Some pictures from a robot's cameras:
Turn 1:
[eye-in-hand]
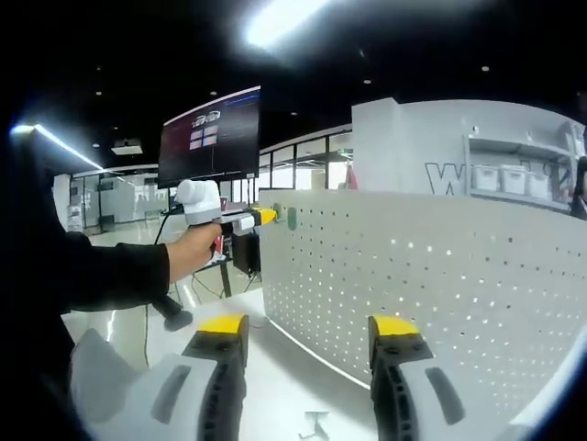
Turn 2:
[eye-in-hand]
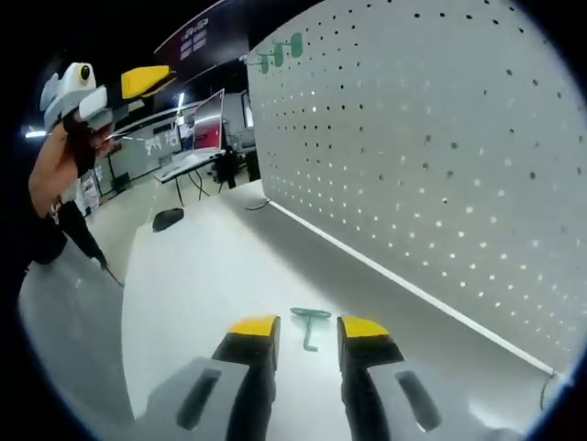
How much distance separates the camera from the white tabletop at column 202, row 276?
Its depth is about 10.4 in.
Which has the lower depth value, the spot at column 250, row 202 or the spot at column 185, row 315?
That's the spot at column 185, row 315.
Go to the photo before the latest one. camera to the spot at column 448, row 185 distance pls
It's 77.7 in away.
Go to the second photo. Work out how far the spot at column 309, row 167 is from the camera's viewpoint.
Maybe 11.3 in.
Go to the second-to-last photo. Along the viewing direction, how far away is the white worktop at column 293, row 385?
Close to 11.5 in.
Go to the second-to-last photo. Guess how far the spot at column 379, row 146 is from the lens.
I'd say 97.5 in.
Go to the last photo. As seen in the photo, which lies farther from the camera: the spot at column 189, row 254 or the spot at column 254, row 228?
The spot at column 254, row 228.
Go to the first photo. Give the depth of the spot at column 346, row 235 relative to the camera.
I'd estimate 11.4 in.
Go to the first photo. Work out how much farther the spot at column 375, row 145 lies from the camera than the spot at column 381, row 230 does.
Close to 89.3 in.
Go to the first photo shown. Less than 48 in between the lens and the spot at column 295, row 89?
No
